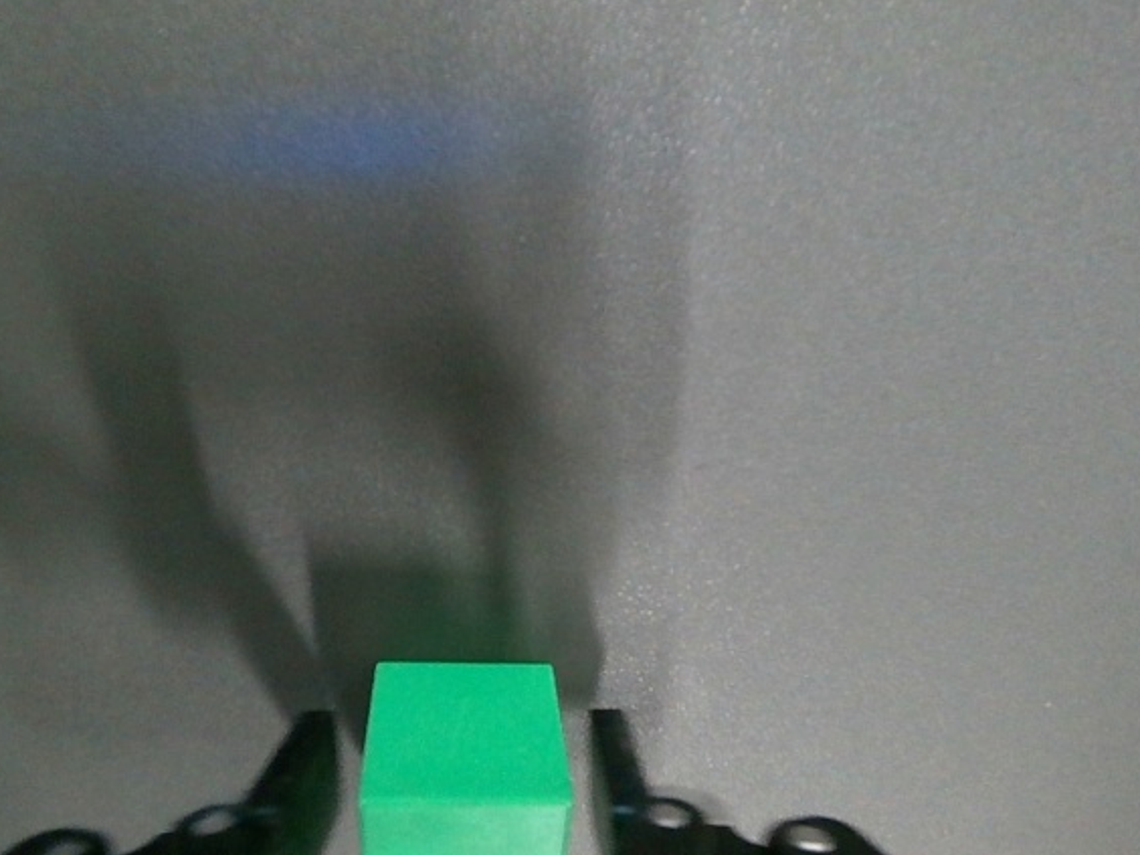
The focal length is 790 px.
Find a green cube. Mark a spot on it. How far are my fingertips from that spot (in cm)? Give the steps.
Where the fingertips would meet: pixel (464, 786), depth ≈ 16.4 cm
Green cube: pixel (463, 793), depth ≈ 12.4 cm
Forward = object depth − fingertip depth = 12.4 − 16.4 = -4.0 cm
Right of the fingertips ≈ 0.2 cm
Down from the fingertips ≈ -1.4 cm
Distance = √(forward² + right² + down²) = √((-4.0)² + 0.2² + (-1.4)²) = 4.2 cm
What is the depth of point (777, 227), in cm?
12.0
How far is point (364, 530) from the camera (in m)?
0.14
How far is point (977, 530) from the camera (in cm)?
14.7
